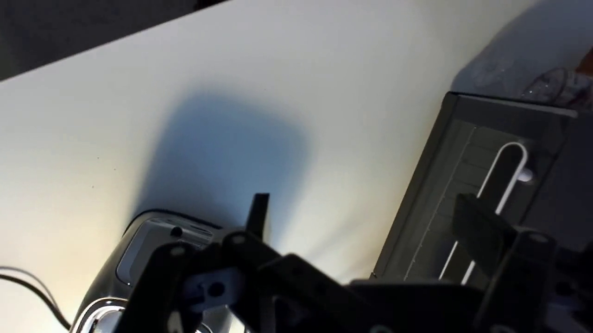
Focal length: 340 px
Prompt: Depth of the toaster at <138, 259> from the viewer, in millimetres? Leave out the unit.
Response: 378

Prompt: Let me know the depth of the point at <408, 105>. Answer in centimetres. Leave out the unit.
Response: 46.2

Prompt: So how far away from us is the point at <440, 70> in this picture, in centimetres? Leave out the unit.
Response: 45.0

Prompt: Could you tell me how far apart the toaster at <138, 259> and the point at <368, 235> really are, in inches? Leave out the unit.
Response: 12.3

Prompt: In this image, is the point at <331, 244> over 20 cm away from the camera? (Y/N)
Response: Y

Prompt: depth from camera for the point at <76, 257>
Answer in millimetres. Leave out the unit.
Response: 500

